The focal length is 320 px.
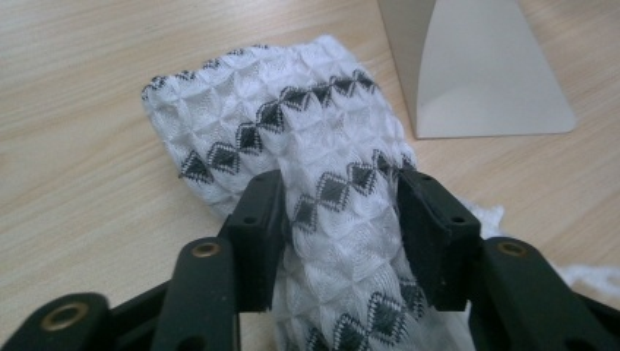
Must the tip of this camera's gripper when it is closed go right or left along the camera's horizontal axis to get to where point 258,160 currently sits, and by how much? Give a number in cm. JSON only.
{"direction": "left", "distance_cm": 2.5}

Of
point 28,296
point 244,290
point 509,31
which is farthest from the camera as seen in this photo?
point 509,31

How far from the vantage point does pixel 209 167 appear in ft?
0.312

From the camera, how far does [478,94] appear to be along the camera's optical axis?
16.2 centimetres

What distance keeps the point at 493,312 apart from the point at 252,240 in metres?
0.053

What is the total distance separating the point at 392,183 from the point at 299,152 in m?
0.030

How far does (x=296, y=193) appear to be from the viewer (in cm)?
9.0

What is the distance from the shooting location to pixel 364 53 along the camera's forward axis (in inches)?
6.73

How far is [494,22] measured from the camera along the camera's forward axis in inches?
7.36

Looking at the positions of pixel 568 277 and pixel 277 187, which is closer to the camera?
pixel 277 187

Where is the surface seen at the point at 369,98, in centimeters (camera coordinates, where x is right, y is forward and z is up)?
(1.9, 10.4, 2.5)

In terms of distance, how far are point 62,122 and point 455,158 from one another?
181mm

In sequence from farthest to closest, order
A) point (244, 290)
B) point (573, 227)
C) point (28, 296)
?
point (573, 227) > point (28, 296) > point (244, 290)

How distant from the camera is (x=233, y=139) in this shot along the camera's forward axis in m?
0.094

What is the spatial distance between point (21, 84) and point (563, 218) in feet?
0.840

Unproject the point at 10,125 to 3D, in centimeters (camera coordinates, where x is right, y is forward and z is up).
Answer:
(-13.5, 14.2, 2.3)

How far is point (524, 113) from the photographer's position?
158 mm

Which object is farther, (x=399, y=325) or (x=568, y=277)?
(x=568, y=277)

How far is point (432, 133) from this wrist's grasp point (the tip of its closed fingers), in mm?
66

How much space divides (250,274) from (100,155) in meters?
0.105

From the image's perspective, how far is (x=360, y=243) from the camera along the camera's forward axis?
0.084 meters

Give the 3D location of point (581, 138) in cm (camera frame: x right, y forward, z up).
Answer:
(13.2, 15.4, 1.8)

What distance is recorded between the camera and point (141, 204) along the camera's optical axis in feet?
0.422

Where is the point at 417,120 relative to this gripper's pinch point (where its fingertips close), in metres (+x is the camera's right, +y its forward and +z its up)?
(0.041, 0.036, 0.033)

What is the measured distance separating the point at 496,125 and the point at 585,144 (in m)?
0.043

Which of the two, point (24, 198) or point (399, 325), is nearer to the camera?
point (399, 325)

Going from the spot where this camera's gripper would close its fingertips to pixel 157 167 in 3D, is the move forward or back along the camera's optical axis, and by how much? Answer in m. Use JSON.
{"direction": "forward", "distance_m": 0.022}
